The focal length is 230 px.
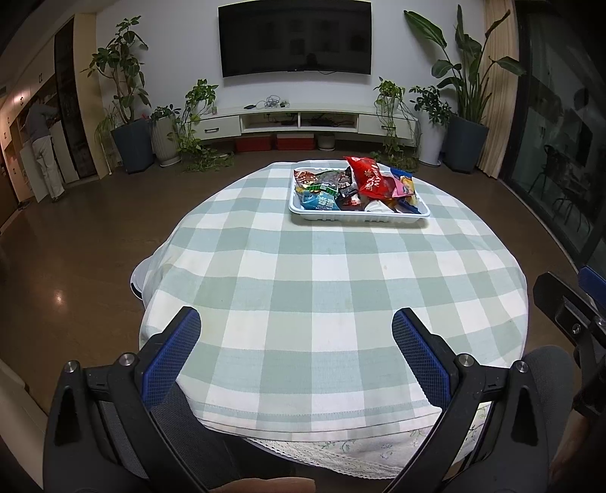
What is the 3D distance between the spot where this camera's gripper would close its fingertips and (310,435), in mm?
181

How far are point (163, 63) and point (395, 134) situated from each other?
250.9 cm

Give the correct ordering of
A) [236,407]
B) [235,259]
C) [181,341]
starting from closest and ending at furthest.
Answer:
[181,341], [236,407], [235,259]

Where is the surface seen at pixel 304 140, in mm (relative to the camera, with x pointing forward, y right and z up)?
(2149, 81, 1024)

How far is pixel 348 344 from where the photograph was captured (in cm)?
27.8

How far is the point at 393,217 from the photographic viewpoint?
18.09 inches

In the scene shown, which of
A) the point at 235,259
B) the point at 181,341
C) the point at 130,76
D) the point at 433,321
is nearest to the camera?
the point at 181,341

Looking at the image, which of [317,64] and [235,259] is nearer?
[235,259]

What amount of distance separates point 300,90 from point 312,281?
2.214m

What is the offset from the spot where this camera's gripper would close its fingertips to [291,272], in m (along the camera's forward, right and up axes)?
(0.247, -0.007, -0.010)

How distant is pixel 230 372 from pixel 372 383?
0.564 ft

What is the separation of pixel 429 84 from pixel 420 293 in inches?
98.46

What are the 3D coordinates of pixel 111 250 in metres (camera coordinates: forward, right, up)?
(1.228, -1.257, -0.045)

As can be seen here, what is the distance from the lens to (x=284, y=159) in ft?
6.680

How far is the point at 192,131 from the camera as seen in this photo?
189.0 centimetres

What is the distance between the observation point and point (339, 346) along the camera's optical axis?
0.909ft

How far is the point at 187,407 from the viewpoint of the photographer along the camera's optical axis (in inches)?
8.11

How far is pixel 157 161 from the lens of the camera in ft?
7.550

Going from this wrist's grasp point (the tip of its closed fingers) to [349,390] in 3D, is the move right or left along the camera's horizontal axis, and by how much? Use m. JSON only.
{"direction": "right", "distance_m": 0.062}

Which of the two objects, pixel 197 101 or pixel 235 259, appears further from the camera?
pixel 197 101

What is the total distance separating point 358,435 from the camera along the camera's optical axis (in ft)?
0.605

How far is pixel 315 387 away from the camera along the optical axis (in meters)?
0.235

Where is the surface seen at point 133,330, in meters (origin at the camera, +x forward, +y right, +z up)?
(0.842, -0.752, -0.398)

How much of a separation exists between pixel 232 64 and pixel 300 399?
2.406 meters

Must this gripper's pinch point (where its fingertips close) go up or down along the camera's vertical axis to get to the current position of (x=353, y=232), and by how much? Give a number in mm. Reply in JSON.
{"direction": "up", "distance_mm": 58}

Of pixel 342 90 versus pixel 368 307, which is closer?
pixel 368 307

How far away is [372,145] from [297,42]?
128.6 cm
